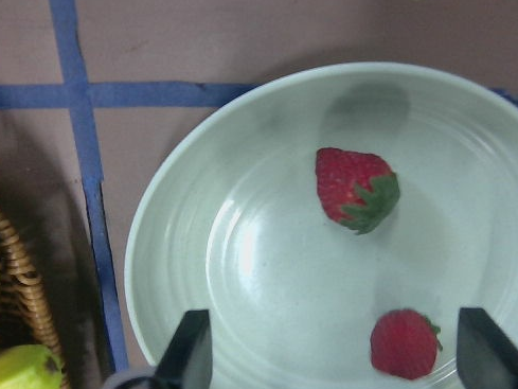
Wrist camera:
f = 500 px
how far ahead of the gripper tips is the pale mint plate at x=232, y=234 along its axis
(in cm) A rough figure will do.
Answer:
Roughly 6 cm ahead of the tips.
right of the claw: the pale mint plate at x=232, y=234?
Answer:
no
